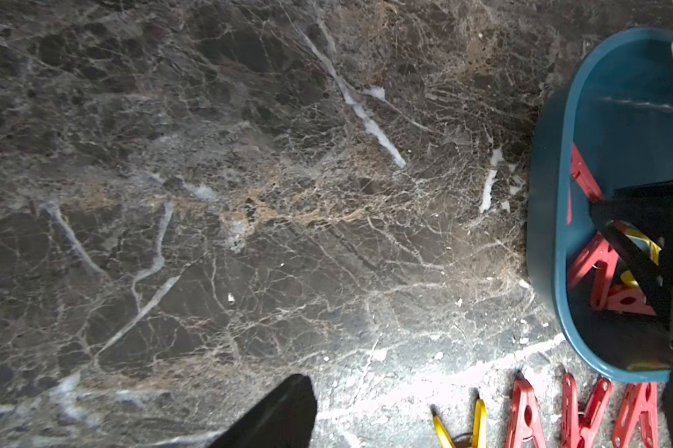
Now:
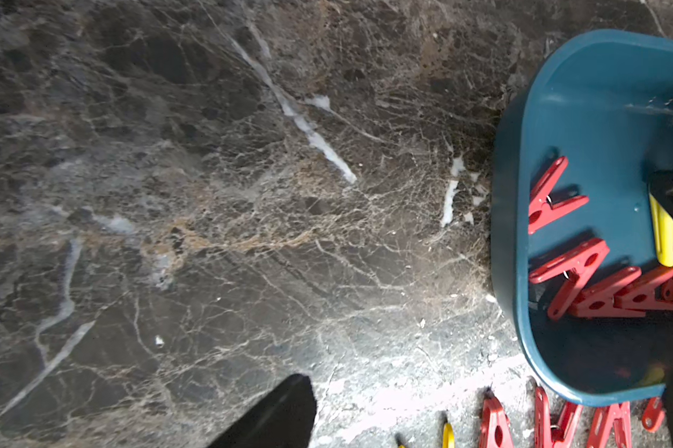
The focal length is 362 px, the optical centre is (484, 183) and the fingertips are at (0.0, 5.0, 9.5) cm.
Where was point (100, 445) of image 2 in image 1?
[178, 386]
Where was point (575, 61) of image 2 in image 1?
[609, 62]
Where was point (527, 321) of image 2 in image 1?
[564, 296]
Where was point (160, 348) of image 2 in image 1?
[231, 305]
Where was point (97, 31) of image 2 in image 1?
[195, 25]
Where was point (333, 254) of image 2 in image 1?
[382, 231]
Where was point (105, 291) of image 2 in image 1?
[190, 250]
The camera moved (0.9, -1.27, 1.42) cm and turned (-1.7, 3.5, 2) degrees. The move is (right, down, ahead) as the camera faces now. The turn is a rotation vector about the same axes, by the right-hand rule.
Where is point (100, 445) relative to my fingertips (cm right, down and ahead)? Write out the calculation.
Match in image 1: (178, 386)
Lens distortion: small
With the camera's turn undone = (178, 386) rotated by (1.7, -3.5, -2) degrees = (151, 394)
Disparity in x = 151 - 100 = 51 px
Pixels from centre = 151 - 484 = -333 px
Depth = (focal length · move right - pixels from centre · move ahead) / disparity = (362 · 0.9 - (-333) · 1.42) / 51 = (325.8 - (-472.86)) / 51 = 798.66 / 51 = 15.7 cm
Right of the camera ≈ -16.7 cm
Down from the camera ≈ 10.7 cm
Offset = (right, down, depth) - fingertips = (-16.7, 10.7, 15.7) - (0.0, 5.0, 9.5) = (-16.7, 5.7, 6.2) cm
Between the fingers? no
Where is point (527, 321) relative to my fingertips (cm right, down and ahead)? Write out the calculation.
Match in image 1: (564, 296)
Lens distortion: small
With the camera's turn undone = (564, 296) rotated by (1.7, -3.5, -2) degrees = (544, 281)
Disparity in y = 281 - 321 = -40 px
Pixels from centre = 281 - 183 = 98 px
Depth = (focal length · move down - pixels from centre · move ahead) / disparity = (362 · (-1.27) - 98 · 1.42) / (-40) = (-459.74 - 139.16) / (-40) = -598.9 / (-40) = 15.0 cm
Right of the camera ≈ 1.8 cm
Down from the camera ≈ 5.4 cm
Offset = (right, down, depth) - fingertips = (1.8, 5.4, 15.0) - (0.0, 5.0, 9.5) = (1.8, 0.4, 5.5) cm
Between the fingers? no
